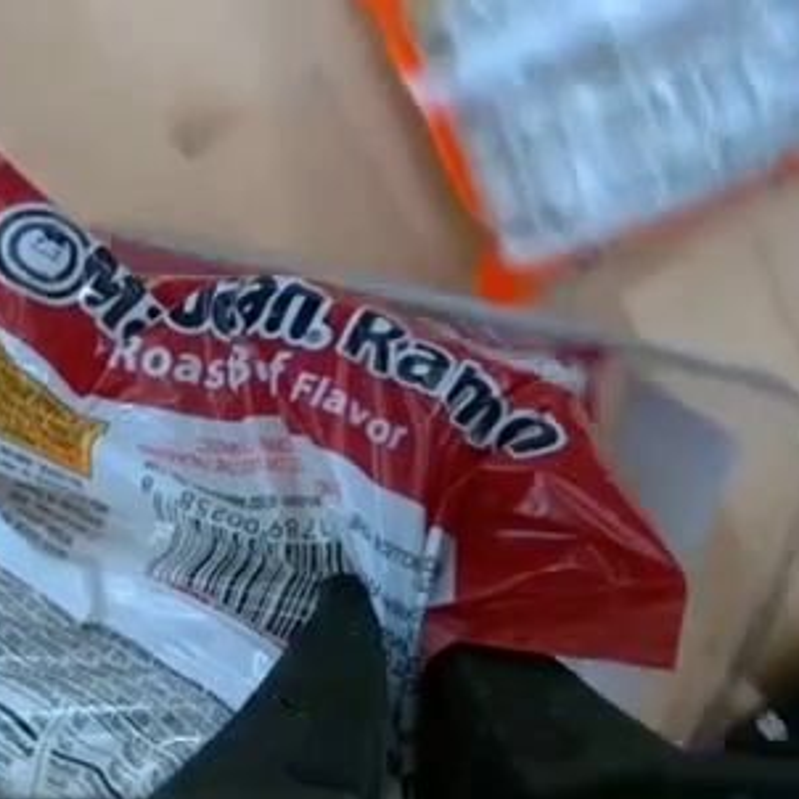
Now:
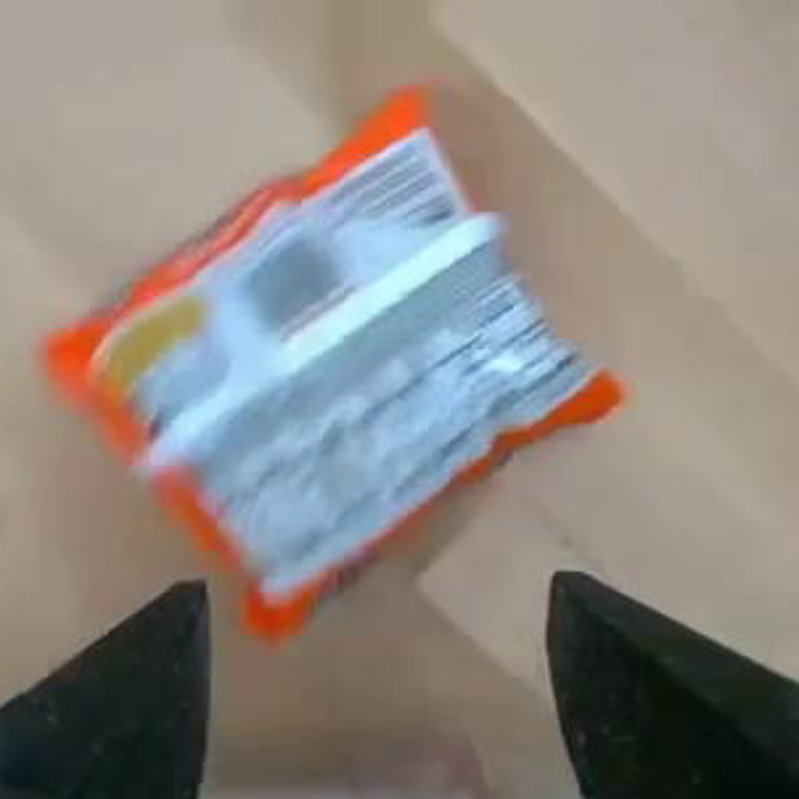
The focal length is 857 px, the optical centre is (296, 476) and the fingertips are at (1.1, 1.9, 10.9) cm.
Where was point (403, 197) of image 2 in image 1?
out of view
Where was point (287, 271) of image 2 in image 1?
out of view
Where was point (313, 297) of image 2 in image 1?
out of view
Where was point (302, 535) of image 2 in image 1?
[564, 203]
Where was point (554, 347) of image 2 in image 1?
out of view
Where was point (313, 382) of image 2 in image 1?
[617, 48]
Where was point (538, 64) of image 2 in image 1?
out of view
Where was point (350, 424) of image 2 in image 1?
[646, 99]
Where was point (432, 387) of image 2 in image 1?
[745, 80]
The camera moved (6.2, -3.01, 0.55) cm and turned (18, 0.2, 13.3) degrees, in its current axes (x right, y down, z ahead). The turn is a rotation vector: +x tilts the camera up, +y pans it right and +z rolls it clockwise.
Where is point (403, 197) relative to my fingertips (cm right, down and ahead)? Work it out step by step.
Match in image 1: out of view, so can't triangulate
Estimated depth ≈ 24.3 cm
Right of the camera = (x - centre x) * depth / focal length = (403 - 296) * 24.3 / 857 = 3.0 cm
Down from the camera = (y - centre y) * depth / focal length = (197 - 476) * 24.3 / 857 = -7.9 cm
From the fingertips = (right, down, depth) - fingertips = (3.0, -7.9, 24.3) - (1.1, 1.9, 10.9) = (1.9, -9.8, 13.4) cm
Would the fingertips close on that exact spot? no
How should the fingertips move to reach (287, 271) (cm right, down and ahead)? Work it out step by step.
Match in image 1: out of view, so can't triangulate
Estimated depth ≈ 24.0 cm
Right of the camera = (x - centre x) * depth / focal length = (287 - 296) * 24.0 / 857 = -0.3 cm
Down from the camera = (y - centre y) * depth / focal length = (271 - 476) * 24.0 / 857 = -5.7 cm
From the fingertips = (right, down, depth) - fingertips = (-0.3, -5.7, 24.0) - (1.1, 1.9, 10.9) = (-1.4, -7.6, 13.1) cm
Would the fingertips close on that exact spot? no
